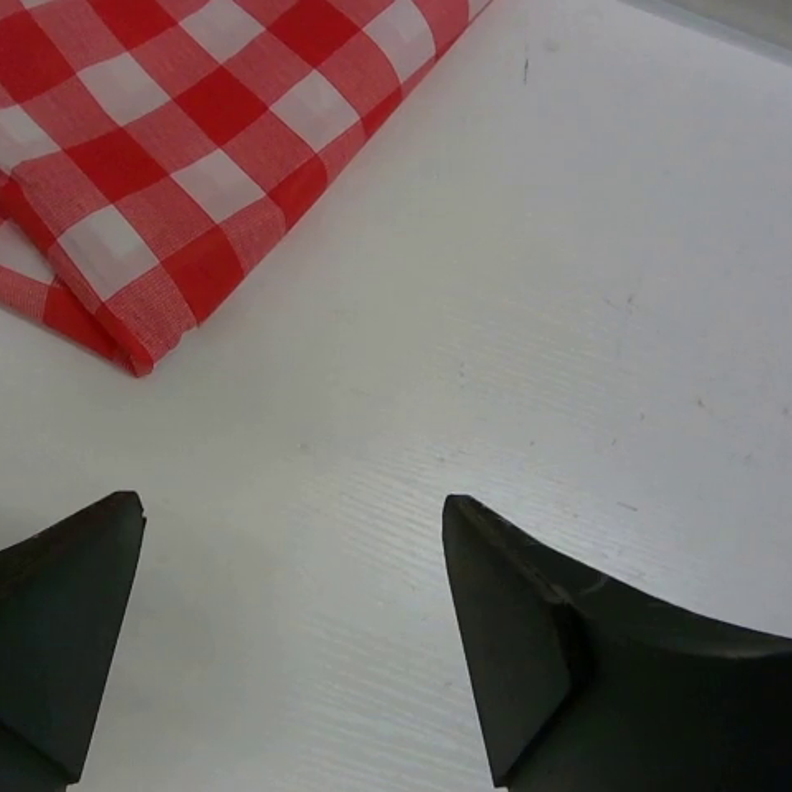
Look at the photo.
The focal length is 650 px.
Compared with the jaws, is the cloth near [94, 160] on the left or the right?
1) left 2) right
1
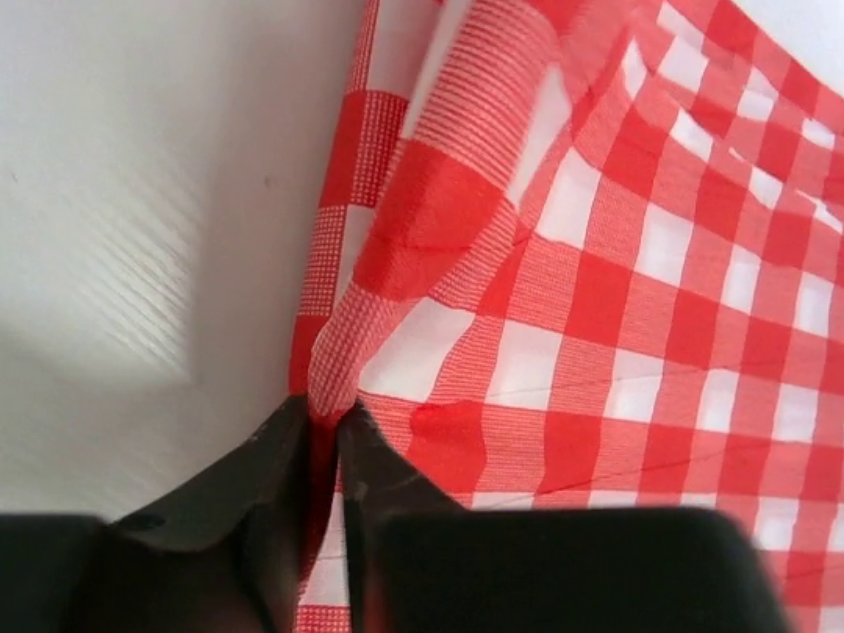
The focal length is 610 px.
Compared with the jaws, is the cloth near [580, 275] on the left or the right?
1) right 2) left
1
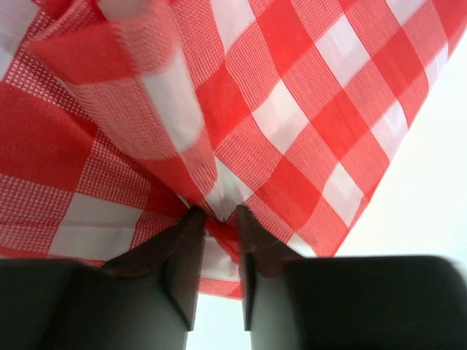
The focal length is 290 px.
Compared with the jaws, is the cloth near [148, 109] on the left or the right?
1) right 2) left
2
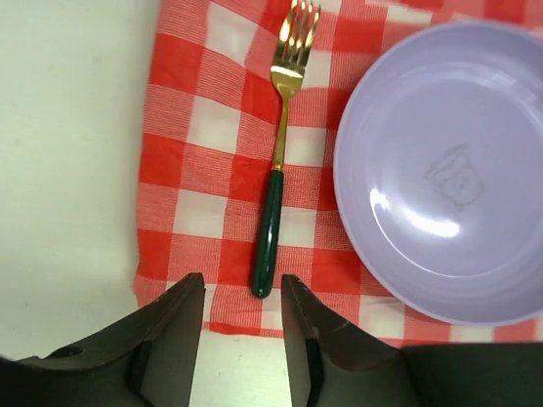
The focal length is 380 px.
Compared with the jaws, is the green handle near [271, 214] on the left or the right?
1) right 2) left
1
